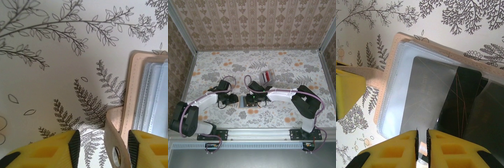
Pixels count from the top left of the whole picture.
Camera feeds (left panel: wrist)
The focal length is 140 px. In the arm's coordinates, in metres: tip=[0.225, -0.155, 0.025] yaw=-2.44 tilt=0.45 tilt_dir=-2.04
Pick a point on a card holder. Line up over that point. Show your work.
Card holder: at (128, 92)
Going straight down, the gripper lands at: (104, 136)
Offset right in the image ≈ 0.025 m
Offset up in the image ≈ 0.025 m
Image right, in the arm's axes = (cos(yaw), sin(yaw)) = (cos(-2.44), sin(-2.44)) = (-0.764, -0.645)
Image up, in the arm's axes = (-sin(yaw), cos(yaw)) = (0.645, -0.764)
Move = offset right · image right + offset up · image up = 0.025 · (-0.764, -0.645) + 0.025 · (0.645, -0.764) = (-0.003, -0.035) m
Target = tip + move = (0.225, -0.155) + (-0.003, -0.035) = (0.222, -0.190) m
Distance to move = √((-0.003)² + (-0.035)²) = 0.035 m
Lined up to begin with (within 0.02 m)? 0.035 ≥ 0.02, so no
